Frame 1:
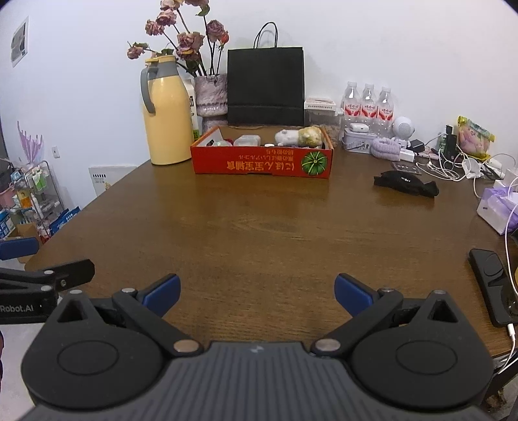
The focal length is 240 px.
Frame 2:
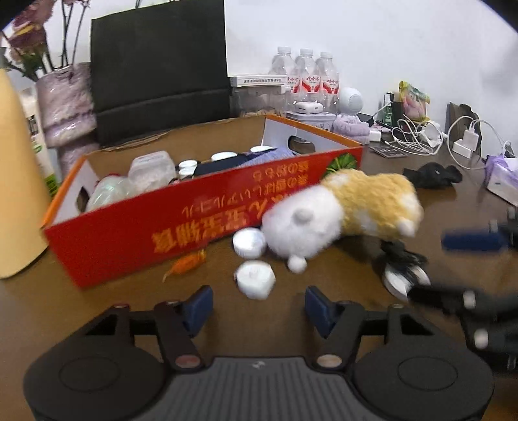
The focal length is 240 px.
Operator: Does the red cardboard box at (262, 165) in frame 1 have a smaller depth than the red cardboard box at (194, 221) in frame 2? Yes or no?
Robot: No
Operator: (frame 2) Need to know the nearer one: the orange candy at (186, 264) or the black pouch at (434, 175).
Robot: orange candy
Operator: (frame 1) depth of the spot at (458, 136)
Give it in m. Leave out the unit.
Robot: 0.625
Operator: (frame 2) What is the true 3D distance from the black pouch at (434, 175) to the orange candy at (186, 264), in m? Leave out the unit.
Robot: 0.368
